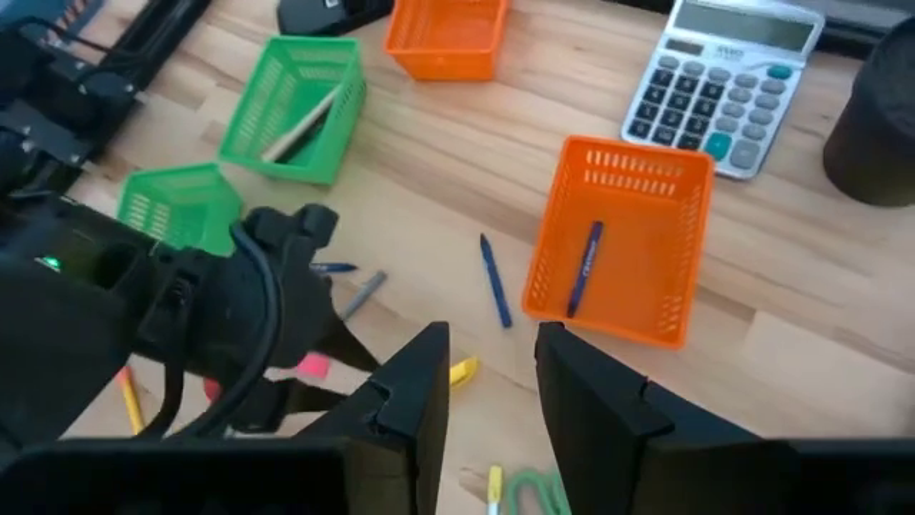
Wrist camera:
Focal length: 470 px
Input: How far away along the pointing direction is the dark blue pen near [483, 242] from the gripper fingertips? Don't use digits.
Output: Thirty-one centimetres.
Input: Along the gripper's pointing direction, how far is the fingertip plane from the orange bin near [634, 186]? Don't use digits.
Output: Thirty centimetres.
Input: lateral offset of the orange bin near [634, 186] from the gripper fingers? Don't use digits.
Output: Right: fourteen centimetres.
